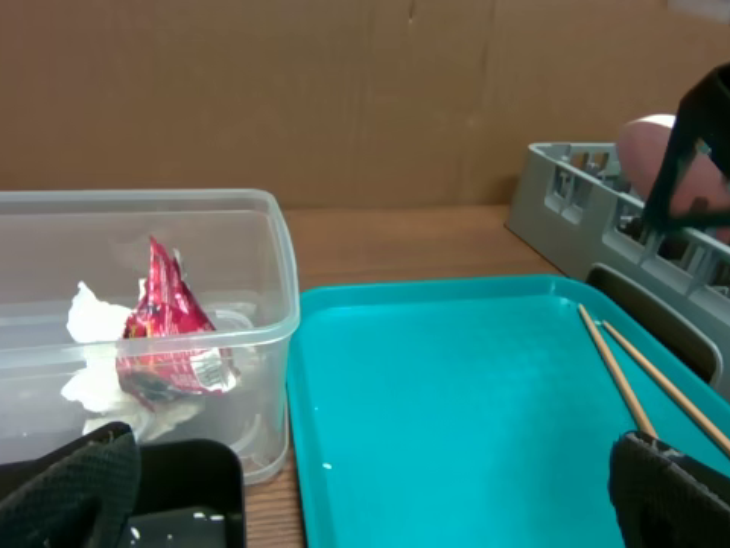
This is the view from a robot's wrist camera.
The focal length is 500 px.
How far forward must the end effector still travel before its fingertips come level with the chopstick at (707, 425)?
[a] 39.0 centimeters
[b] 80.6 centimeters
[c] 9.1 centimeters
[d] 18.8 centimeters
d
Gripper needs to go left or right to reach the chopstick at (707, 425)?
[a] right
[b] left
a
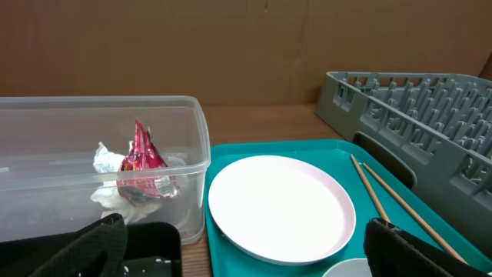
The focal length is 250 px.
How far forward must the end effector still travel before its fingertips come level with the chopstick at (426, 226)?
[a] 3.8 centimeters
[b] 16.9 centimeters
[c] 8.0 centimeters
b
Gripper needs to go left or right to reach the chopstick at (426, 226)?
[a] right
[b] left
a
